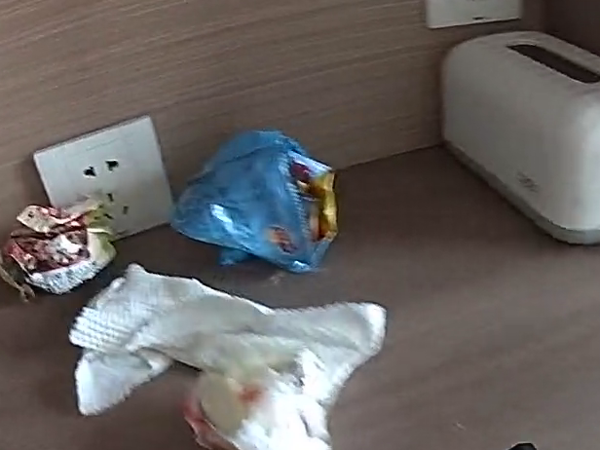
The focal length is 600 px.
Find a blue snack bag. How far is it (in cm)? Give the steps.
Position in the image: (255, 214)
Edges: (205, 162), (326, 253)
Size in the image = sqrt((326 - 205)^2 + (253 - 162)^2) = 151 px
True size: about 8.9 cm
Distance = focal length * true size / size in the image = 600 * 8.9 / 151 = 35.4 cm
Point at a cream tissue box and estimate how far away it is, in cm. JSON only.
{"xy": [562, 151], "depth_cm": 30.5}
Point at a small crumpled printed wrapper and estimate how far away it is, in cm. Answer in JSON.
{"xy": [56, 248], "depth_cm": 36.6}
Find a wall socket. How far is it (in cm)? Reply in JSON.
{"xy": [109, 175], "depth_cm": 40.6}
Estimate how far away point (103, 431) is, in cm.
29.4
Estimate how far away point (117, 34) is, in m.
0.36
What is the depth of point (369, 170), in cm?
44.9
